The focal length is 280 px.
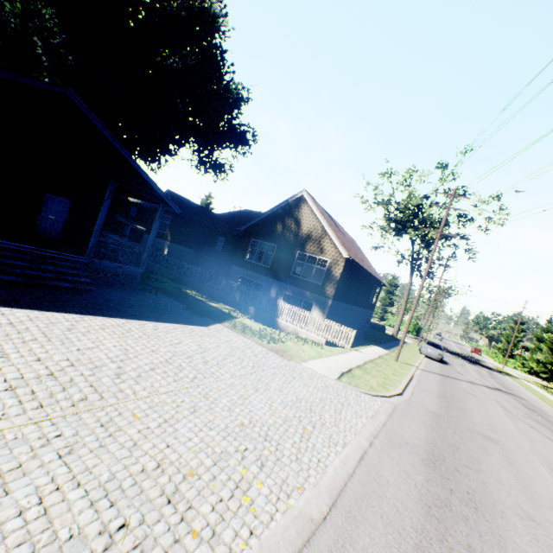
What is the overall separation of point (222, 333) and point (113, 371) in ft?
18.5

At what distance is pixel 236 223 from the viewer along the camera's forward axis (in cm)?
3534

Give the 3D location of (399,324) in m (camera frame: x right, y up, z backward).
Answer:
(17.48, -6.81, -39.25)

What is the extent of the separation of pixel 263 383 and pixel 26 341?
5.51m

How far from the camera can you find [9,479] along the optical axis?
9.67ft

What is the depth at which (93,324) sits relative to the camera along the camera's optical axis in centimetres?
788

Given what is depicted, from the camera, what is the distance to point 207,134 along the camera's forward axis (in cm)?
3469

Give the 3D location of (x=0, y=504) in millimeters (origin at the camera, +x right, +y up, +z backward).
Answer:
(-2677, -2208, -2682)

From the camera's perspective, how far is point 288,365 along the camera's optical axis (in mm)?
10039

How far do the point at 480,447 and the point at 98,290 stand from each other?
14.7 meters

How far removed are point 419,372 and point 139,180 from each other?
63.2ft

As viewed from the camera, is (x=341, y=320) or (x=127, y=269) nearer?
(x=127, y=269)

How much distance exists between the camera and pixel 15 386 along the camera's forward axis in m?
4.42

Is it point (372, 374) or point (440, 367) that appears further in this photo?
point (440, 367)

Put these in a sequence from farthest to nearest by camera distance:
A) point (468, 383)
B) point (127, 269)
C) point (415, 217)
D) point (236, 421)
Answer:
point (415, 217)
point (468, 383)
point (127, 269)
point (236, 421)

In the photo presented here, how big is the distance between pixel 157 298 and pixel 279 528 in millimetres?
11915

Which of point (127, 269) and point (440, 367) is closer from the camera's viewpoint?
point (127, 269)

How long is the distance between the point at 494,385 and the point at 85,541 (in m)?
29.6

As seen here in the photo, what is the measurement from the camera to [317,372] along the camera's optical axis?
33.1 ft

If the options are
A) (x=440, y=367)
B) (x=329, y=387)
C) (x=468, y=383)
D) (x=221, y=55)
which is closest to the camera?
(x=329, y=387)

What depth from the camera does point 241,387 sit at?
7.01m

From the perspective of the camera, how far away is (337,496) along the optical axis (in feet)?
14.3

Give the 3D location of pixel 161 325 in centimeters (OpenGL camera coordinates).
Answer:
(-408, -173, -979)
